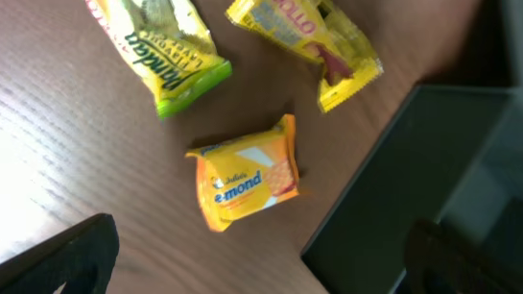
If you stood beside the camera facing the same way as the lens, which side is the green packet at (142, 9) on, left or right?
left

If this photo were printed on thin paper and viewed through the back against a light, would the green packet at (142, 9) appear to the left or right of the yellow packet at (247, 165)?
right

